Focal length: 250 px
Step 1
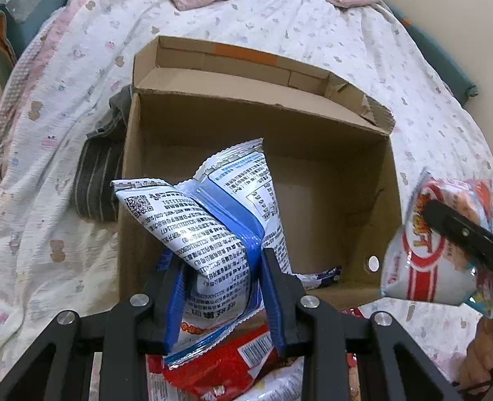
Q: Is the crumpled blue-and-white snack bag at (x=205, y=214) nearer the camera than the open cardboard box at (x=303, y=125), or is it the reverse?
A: The crumpled blue-and-white snack bag.
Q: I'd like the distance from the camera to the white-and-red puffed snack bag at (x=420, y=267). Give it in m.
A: About 0.144 metres.
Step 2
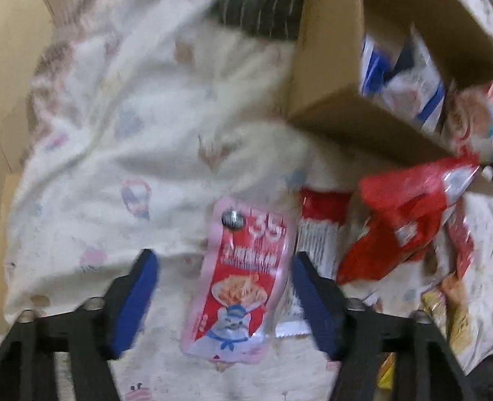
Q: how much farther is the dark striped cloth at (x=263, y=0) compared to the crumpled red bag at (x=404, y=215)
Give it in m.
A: About 0.048 metres.
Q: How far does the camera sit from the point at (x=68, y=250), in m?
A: About 0.135 metres.
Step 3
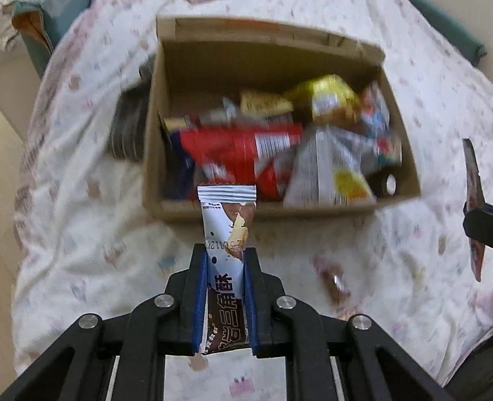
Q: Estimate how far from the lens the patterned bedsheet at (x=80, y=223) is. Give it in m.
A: About 0.254 metres.
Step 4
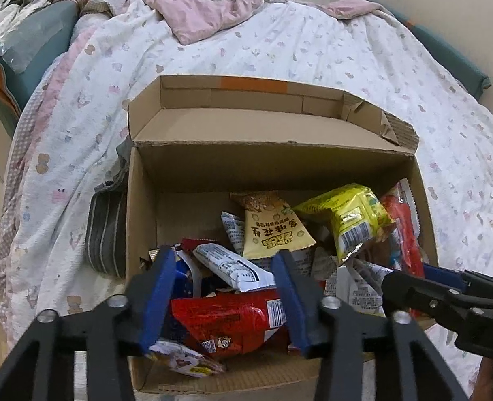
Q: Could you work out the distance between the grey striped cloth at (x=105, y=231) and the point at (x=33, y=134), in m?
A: About 0.207 metres.
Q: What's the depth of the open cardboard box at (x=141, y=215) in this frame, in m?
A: About 0.186 metres.
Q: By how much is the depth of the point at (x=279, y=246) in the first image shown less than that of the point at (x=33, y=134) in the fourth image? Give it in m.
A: 0.120 metres.
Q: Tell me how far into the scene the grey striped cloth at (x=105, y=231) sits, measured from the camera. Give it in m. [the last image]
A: About 0.232 metres.
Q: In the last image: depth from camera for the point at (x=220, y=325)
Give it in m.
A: About 0.156 metres.
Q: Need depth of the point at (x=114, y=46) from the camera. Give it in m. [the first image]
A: About 0.336 metres.
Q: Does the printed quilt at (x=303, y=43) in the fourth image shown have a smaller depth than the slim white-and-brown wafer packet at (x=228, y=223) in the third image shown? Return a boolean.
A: False
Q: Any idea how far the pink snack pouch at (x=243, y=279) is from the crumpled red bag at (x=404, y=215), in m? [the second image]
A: About 0.108 metres.
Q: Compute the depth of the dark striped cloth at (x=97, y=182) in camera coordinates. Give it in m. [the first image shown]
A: About 0.235 metres.
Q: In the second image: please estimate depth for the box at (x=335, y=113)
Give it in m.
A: About 0.138 metres.
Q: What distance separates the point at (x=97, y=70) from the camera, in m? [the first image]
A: About 0.310 metres.
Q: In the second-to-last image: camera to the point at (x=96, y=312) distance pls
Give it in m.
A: About 0.208 metres.
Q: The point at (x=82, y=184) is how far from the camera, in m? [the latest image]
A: About 0.286 metres.
